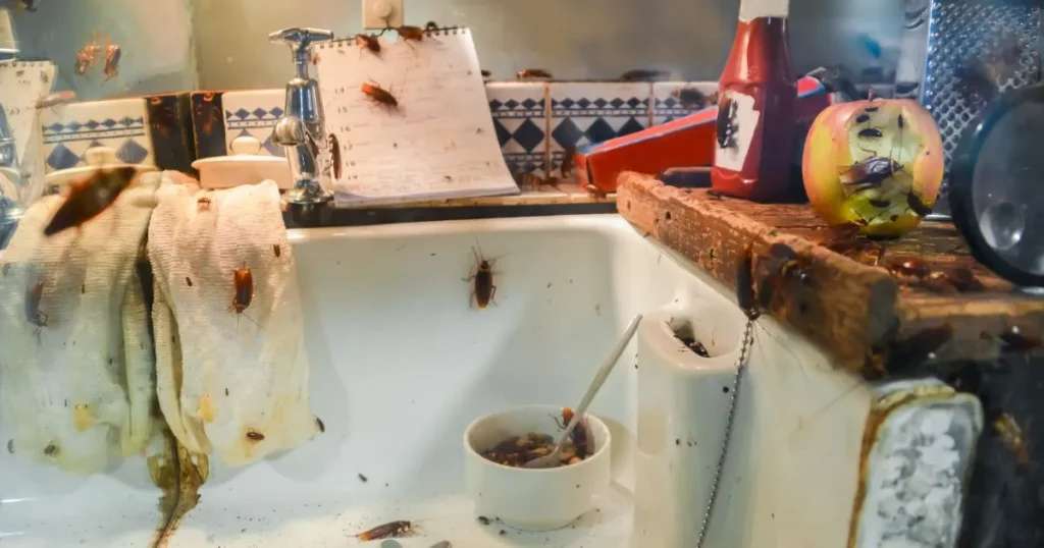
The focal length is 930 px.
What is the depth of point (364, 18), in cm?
79.9
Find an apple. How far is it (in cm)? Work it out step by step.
Position in the image: (874, 165)
Opposite edges: (801, 166), (942, 164)
Span in pixels = sqrt((942 - 801)^2 + (166 - 164)^2) = 141 px
True span ≈ 6.9 cm
Distance from the camera = focal length * true span / span in pixels = 930 * 6.9 / 141 = 45.5 cm
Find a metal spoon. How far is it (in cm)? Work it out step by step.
Position in the image: (587, 397)
Opposite edges: (541, 467), (641, 315)
Span in pixels = sqrt((641 - 541)^2 + (467 - 315)^2) = 182 px
True span ≈ 12.3 cm
Distance from the camera = focal length * true span / span in pixels = 930 * 12.3 / 182 = 62.9 cm
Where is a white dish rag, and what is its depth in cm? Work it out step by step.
Position in the image: (217, 341)
Opposite edges: (209, 194), (247, 462)
Span in pixels = sqrt((247 - 209)^2 + (462 - 194)^2) = 271 px
True span ≈ 19.1 cm
Distance from the camera = focal length * true span / span in pixels = 930 * 19.1 / 271 = 65.5 cm
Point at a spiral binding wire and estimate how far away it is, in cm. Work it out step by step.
Position in the image: (426, 33)
Opposite edges: (315, 45), (468, 29)
Span in pixels = sqrt((468 - 315)^2 + (45 - 29)^2) = 154 px
True span ≈ 13.1 cm
Distance from the camera = focal length * true span / span in pixels = 930 * 13.1 / 154 = 79.1 cm
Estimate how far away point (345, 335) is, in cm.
70.0
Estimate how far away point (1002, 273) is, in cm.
39.4
